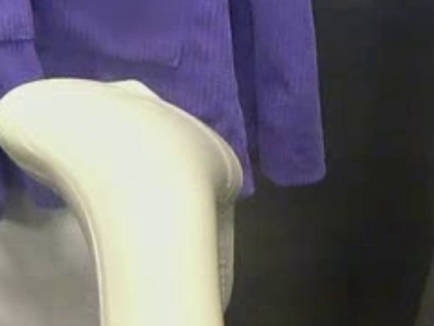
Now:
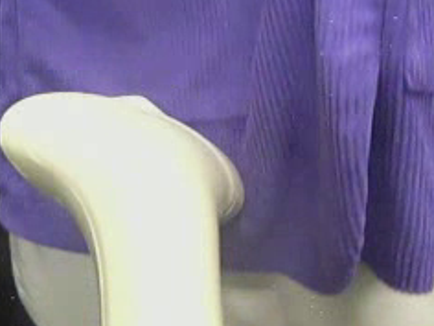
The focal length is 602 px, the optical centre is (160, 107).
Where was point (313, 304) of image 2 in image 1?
[21, 240]
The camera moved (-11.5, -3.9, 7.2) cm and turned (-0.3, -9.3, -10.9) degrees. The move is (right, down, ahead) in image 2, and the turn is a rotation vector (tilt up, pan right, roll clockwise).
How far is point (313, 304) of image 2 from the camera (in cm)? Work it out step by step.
Same point in image 1: (21, 240)
Lens distortion: too large to triangulate
Depth ~ 27.4 cm
